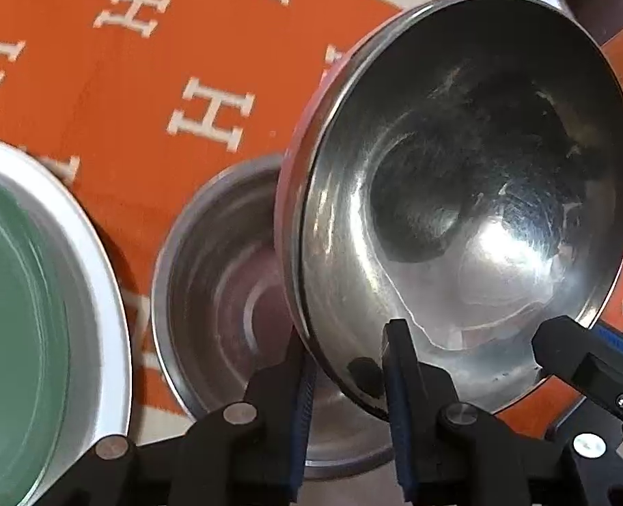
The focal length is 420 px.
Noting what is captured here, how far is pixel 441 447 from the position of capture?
71 millimetres

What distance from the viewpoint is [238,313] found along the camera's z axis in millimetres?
214

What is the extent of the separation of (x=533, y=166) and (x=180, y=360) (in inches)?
5.99

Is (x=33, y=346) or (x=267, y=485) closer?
(x=267, y=485)

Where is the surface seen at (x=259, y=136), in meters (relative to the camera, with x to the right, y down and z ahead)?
(-0.033, -0.072, 0.255)

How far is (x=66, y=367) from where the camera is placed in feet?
0.480

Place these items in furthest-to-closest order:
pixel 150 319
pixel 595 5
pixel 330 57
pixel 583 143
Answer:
pixel 595 5 > pixel 330 57 > pixel 150 319 > pixel 583 143

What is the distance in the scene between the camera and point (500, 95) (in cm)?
12.1

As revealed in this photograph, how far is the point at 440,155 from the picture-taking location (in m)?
0.135

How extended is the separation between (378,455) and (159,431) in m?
0.107

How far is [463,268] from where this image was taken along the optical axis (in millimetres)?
151

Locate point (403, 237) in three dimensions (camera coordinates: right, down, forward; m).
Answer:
(0.032, -0.005, 0.146)

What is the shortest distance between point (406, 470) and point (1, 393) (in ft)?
0.582

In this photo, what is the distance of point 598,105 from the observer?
10.7 cm

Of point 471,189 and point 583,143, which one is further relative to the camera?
point 471,189

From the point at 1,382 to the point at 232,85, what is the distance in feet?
0.727

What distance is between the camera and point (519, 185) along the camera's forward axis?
0.139m

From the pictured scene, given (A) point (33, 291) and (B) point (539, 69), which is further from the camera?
(A) point (33, 291)

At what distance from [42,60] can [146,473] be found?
26.7 centimetres

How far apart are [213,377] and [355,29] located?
0.287m

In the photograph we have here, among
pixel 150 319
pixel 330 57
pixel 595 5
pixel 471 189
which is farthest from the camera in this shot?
pixel 595 5

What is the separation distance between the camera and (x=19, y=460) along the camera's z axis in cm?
13.5

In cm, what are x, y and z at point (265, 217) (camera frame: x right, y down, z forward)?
(-2.3, -1.7, 20.4)
